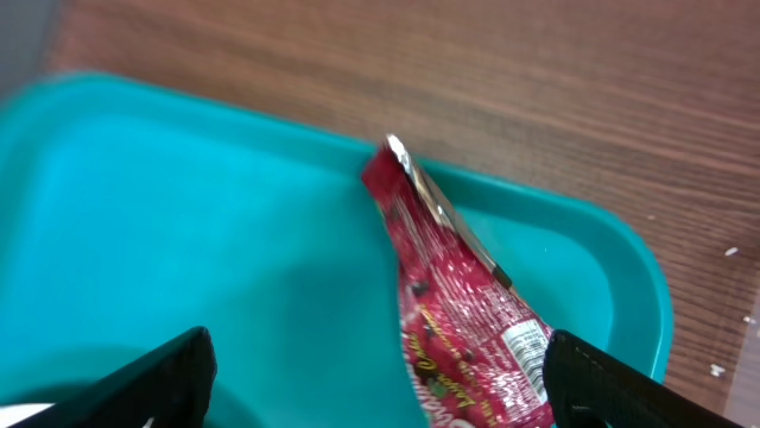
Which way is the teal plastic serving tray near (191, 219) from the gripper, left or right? left
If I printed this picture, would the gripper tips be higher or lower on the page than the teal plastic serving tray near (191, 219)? lower
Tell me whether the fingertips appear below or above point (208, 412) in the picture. above
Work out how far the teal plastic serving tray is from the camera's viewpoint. 7.0 inches
